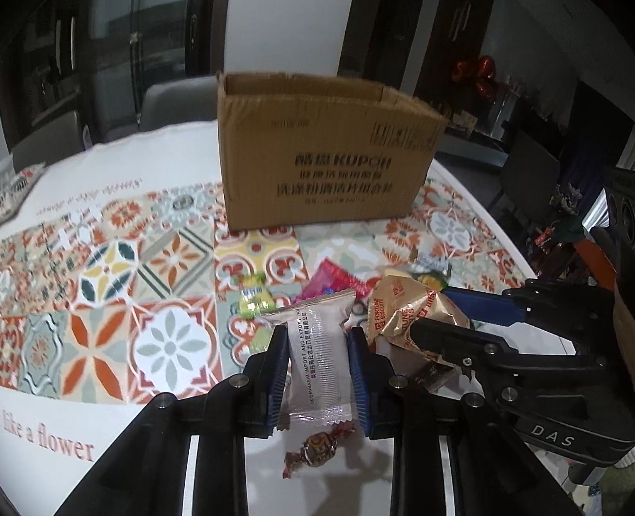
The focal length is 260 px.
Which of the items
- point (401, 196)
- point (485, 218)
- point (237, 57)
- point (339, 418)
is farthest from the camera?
point (237, 57)

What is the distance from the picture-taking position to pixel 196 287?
0.224 metres

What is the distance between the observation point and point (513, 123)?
7.377 feet

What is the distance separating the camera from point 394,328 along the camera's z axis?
0.432 feet

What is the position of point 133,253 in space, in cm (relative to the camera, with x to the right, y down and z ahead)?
(-21.0, -0.8, 23.8)

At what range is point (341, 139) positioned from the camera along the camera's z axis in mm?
216

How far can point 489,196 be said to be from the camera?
6.928 ft

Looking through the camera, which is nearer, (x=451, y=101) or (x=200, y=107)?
(x=200, y=107)

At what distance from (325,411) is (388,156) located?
23.7 centimetres

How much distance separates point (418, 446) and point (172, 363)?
0.636 ft

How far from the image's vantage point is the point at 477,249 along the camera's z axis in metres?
0.326

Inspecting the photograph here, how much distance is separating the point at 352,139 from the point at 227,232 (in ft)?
0.546

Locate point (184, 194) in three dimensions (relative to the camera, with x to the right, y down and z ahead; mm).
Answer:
(-185, -91, 315)

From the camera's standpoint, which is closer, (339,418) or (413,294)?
(339,418)

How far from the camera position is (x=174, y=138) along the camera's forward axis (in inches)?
17.30

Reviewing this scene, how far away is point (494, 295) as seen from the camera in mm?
129

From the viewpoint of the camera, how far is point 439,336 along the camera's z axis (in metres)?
0.115

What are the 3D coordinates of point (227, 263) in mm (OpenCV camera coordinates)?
(-91, 5, 247)

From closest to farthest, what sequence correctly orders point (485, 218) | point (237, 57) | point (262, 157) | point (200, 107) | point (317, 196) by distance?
point (262, 157) < point (317, 196) < point (485, 218) < point (200, 107) < point (237, 57)

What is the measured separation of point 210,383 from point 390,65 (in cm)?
322.3

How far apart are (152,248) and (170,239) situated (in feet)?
0.080

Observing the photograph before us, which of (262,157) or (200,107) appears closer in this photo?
(262,157)

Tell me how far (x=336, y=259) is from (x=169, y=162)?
34.4 cm
